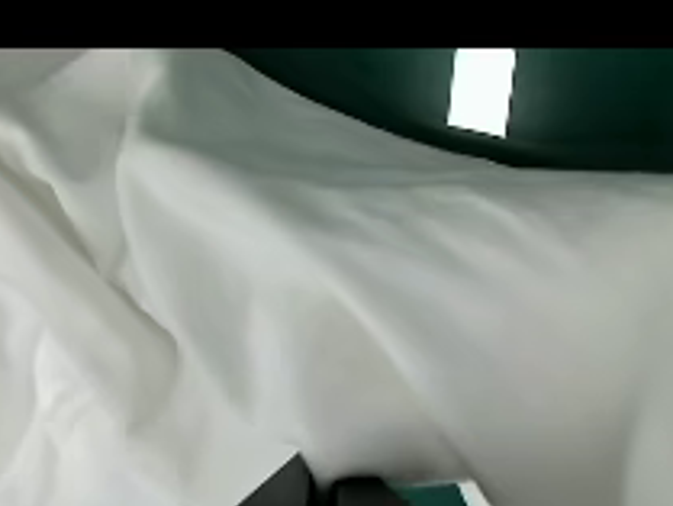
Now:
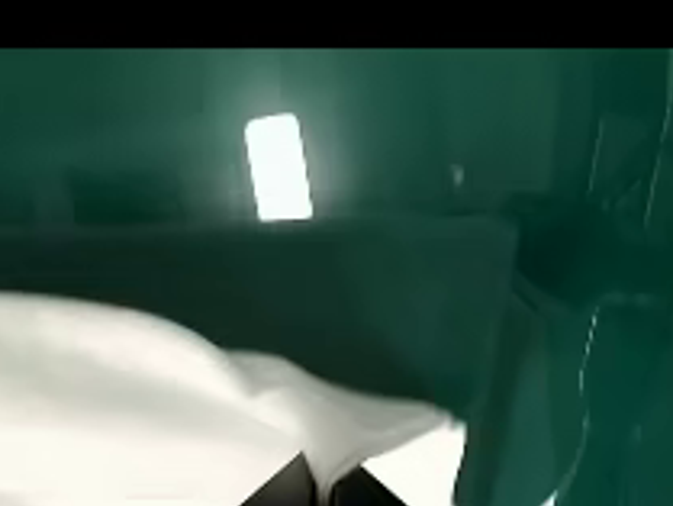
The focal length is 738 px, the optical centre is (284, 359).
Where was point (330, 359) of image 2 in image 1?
out of view
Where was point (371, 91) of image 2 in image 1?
out of view
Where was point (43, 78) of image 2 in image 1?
out of view
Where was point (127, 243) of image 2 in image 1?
out of view
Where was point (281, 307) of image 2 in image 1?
out of view
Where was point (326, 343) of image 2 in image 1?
out of view
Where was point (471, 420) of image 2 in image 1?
out of view
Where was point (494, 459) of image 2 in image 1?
out of view
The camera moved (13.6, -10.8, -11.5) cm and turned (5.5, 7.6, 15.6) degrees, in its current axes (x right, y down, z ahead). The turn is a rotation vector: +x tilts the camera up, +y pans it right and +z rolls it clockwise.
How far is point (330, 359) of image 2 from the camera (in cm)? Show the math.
In image 1: out of view, so can't triangulate
Depth: about 25.9 cm
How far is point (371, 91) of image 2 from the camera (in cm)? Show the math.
In image 1: out of view, so can't triangulate
Depth: about 23.0 cm
